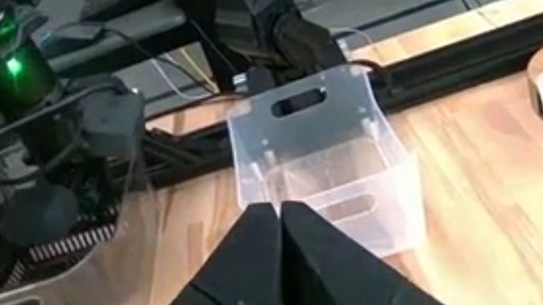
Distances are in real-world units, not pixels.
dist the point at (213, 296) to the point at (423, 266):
44.4 centimetres
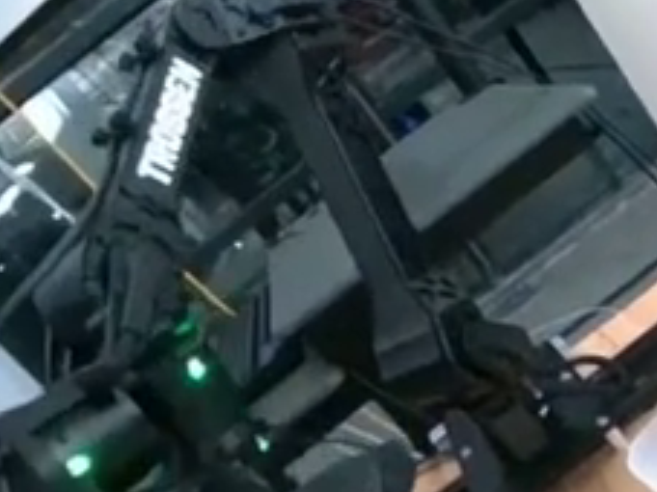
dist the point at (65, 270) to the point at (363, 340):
61.3 centimetres
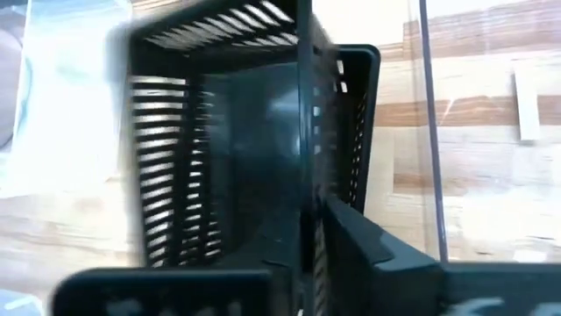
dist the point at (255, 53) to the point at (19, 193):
30.1 centimetres
